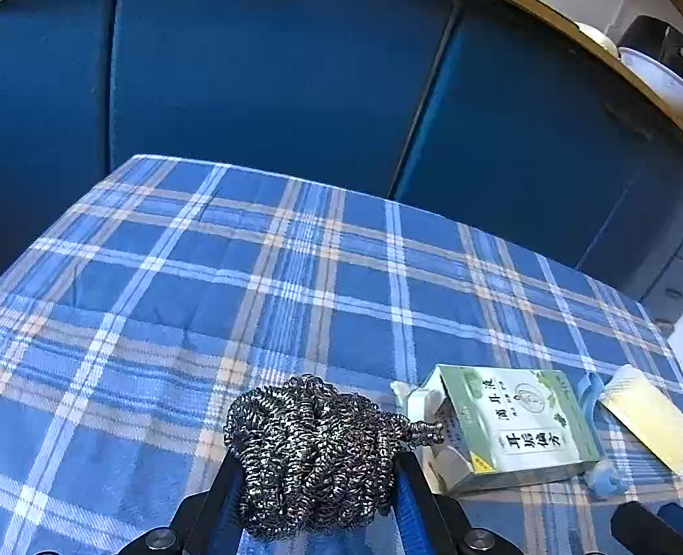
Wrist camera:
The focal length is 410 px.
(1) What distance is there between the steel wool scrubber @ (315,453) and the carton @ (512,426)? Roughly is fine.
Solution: Roughly 11 cm.
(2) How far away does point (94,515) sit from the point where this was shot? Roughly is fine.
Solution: Roughly 11 cm.
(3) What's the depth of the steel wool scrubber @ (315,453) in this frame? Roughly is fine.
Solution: Roughly 9 cm.
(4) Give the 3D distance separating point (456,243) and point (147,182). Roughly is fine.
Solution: Roughly 26 cm.
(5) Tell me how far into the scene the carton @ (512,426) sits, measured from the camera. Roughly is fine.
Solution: Roughly 16 cm.
